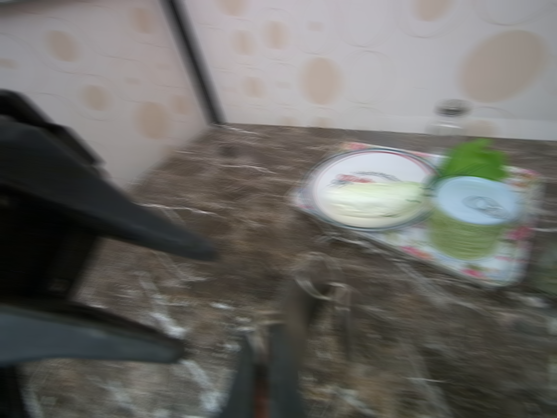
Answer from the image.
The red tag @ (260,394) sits 6.6 centimetres from the camera.
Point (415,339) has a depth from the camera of 24.6 centimetres.
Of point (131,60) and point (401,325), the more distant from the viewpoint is point (131,60).
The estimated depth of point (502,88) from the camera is 43.8 centimetres.
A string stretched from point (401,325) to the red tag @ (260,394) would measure 24.3 centimetres.
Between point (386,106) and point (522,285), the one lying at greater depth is point (386,106).
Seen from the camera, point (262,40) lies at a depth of 61.7 centimetres.
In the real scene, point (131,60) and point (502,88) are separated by 85.2 centimetres, point to point.
